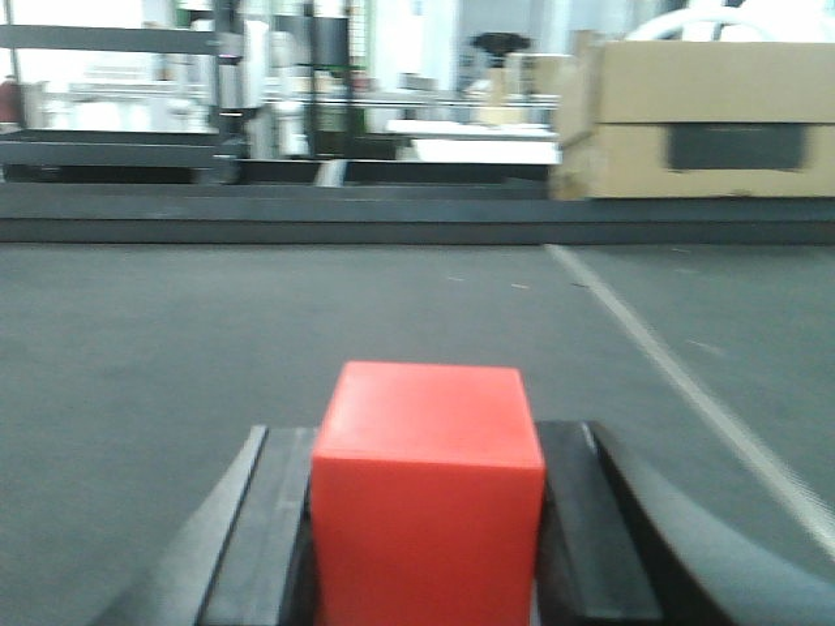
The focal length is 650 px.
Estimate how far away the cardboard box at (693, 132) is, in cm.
100.5
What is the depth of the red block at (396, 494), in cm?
9.3
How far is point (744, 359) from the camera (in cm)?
71.4
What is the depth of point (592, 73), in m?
1.058
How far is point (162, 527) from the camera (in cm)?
45.7
